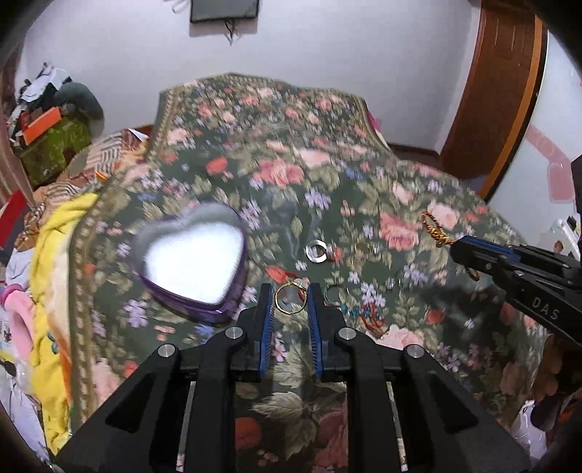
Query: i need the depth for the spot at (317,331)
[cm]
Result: 8.1 centimetres
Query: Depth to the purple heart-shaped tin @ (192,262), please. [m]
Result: 0.157 metres
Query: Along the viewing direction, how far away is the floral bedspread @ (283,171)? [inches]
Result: 10.0 inches
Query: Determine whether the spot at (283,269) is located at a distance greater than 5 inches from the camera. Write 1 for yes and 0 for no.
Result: 1
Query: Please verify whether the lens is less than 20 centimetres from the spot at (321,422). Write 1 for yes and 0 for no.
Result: 1
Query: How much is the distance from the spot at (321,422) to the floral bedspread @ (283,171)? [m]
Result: 0.248 metres
